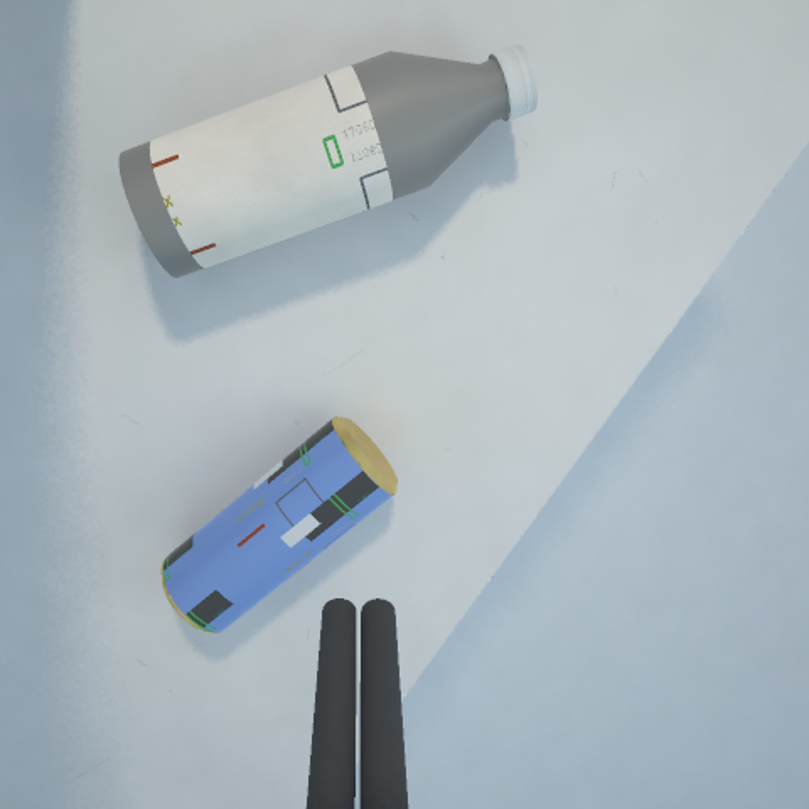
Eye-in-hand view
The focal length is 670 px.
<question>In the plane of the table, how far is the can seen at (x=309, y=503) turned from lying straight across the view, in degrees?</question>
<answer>39</answer>
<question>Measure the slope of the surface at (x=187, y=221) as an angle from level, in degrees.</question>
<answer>19</answer>
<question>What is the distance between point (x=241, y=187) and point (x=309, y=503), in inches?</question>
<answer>6.1</answer>
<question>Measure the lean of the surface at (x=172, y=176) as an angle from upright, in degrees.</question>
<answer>72</answer>
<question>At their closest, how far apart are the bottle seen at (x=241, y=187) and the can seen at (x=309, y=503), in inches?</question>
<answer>3.7</answer>
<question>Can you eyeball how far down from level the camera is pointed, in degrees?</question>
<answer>74</answer>
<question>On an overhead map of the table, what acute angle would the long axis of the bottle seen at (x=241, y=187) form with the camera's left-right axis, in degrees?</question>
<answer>18</answer>
